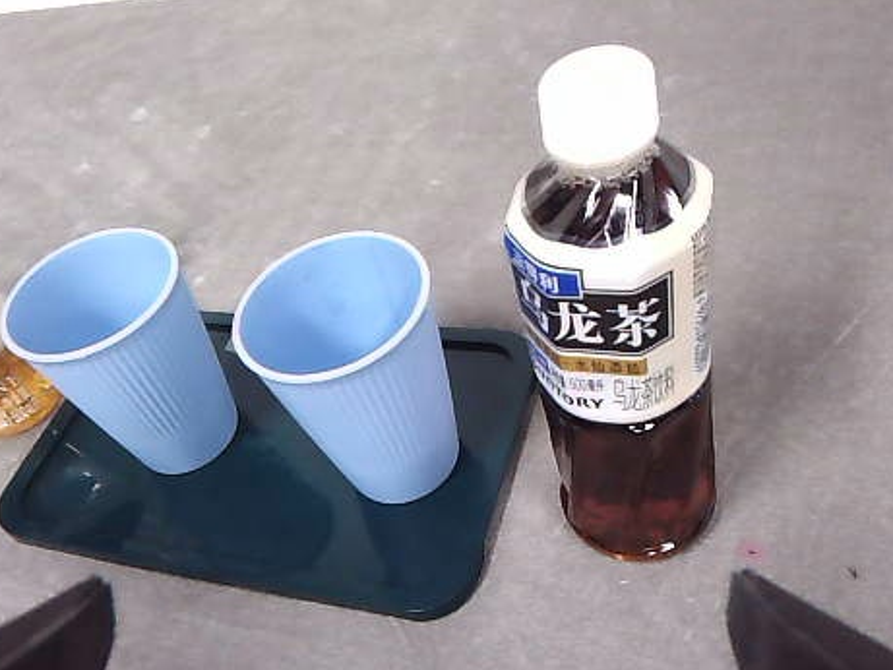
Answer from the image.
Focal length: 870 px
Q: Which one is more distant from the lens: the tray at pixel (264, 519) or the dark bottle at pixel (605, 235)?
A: Farther: the tray
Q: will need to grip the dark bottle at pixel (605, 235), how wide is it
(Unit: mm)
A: roughly 56 mm
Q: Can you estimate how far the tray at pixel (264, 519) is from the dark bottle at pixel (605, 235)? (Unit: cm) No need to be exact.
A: Around 24 cm, point to point.
